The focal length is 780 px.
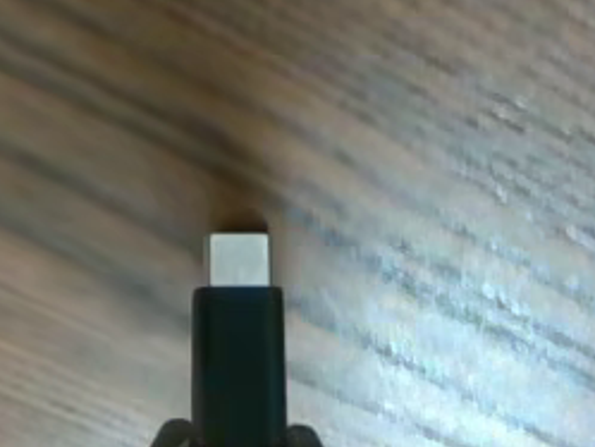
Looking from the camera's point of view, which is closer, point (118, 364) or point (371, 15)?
point (371, 15)

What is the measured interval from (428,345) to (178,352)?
0.034 meters

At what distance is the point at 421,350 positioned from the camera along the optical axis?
108mm

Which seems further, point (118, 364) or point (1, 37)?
point (118, 364)

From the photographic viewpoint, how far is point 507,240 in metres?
0.097

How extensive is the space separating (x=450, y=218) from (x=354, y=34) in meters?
0.027

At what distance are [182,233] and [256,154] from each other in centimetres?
1.5

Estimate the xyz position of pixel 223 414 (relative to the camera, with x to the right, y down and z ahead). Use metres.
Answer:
(-0.008, 0.021, 0.087)

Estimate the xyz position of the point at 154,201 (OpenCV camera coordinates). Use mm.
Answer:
(-17, -3, 94)

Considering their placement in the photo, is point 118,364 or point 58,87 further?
point 118,364

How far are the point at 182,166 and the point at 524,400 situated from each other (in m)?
0.060

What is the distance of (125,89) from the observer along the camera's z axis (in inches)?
3.35

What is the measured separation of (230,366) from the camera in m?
0.088

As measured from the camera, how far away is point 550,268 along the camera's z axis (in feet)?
0.329

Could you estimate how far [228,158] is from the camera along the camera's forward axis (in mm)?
90

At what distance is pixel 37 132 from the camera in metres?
0.088

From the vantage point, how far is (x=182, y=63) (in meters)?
0.083

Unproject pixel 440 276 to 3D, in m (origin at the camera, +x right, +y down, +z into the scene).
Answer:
(0.018, 0.007, 0.101)

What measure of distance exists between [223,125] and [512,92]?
0.106 ft

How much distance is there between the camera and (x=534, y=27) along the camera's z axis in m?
0.082

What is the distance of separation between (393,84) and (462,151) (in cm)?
1.2
